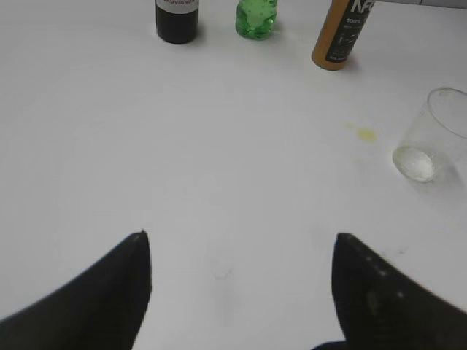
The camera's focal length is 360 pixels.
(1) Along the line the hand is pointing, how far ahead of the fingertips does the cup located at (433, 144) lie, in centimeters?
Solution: The cup located at (433, 144): 24.4 cm.
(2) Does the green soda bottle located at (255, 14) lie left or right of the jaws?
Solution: Right.
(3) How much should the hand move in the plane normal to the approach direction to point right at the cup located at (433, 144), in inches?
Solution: It's 7.6 in right and 1.4 in down.
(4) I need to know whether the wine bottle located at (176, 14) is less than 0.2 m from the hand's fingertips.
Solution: no
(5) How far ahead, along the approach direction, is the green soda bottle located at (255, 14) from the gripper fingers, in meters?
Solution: 0.437 m ahead.
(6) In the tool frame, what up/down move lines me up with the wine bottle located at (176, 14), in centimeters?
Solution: The gripper should go 9.1 cm up.
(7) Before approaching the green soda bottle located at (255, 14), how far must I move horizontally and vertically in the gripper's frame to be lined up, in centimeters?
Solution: Go 2.3 cm right and 9.3 cm up.
